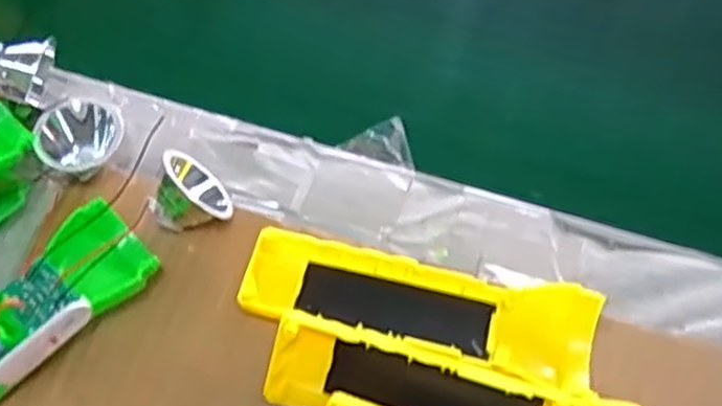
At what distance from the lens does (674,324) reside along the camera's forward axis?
1.299 ft

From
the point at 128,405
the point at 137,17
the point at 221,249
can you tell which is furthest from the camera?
the point at 137,17

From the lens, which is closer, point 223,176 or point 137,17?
point 223,176

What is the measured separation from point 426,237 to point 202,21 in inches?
10.25

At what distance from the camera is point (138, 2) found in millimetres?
541

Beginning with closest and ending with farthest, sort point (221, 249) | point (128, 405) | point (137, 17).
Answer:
point (128, 405), point (221, 249), point (137, 17)

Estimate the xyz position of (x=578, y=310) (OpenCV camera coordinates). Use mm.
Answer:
(100, 49, 369)

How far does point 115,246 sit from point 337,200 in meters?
0.118

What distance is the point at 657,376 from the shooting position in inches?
14.83

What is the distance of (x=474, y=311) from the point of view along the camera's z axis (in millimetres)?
374

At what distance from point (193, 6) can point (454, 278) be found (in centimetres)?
30.0

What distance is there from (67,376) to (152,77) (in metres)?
0.279

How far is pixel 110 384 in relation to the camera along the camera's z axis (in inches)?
13.92

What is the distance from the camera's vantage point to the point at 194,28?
562 millimetres

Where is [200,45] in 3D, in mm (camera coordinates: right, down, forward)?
(-119, -117, 568)

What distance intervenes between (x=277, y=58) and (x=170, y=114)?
0.538ft

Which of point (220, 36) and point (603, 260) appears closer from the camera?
point (603, 260)

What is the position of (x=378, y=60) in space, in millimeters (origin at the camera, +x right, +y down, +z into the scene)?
(12, -107, 582)

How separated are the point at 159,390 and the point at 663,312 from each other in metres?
0.248

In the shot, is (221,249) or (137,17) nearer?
(221,249)

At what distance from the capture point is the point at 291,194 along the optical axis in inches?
16.27

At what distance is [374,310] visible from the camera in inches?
14.88

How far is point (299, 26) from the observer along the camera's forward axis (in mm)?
571
